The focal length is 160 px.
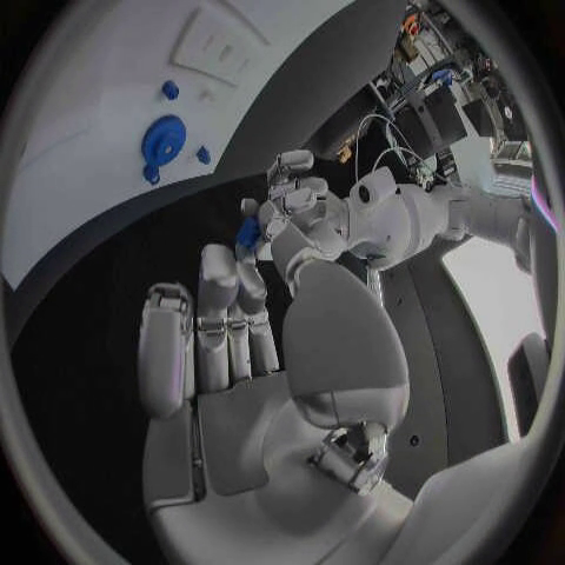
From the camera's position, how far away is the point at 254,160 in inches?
17.16

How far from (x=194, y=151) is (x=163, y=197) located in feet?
0.316

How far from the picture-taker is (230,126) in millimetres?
234

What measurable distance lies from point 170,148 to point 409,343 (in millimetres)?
2285

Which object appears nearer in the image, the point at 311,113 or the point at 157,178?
the point at 157,178

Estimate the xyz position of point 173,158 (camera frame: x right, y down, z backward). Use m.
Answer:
(-0.141, -0.134, -0.163)

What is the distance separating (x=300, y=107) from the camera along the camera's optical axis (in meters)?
0.335

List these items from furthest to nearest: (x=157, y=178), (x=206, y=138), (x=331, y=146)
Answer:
(x=331, y=146) > (x=206, y=138) > (x=157, y=178)

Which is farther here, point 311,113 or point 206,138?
point 311,113

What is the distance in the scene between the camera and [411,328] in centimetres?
151.1

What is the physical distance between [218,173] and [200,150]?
128 millimetres

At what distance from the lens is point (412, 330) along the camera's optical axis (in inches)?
58.66

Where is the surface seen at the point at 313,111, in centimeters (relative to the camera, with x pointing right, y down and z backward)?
(11.3, -43.8, -39.0)

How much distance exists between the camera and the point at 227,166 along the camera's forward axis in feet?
1.153

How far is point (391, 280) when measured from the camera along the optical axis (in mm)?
2045

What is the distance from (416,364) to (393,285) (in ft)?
3.209

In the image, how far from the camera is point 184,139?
0.157 meters

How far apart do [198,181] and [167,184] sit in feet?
0.315

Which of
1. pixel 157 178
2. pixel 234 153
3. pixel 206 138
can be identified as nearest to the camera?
pixel 157 178

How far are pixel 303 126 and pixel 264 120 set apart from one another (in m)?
0.237

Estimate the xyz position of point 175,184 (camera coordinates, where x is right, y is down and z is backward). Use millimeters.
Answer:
(-197, -151, -248)

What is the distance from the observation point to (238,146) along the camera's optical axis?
314mm
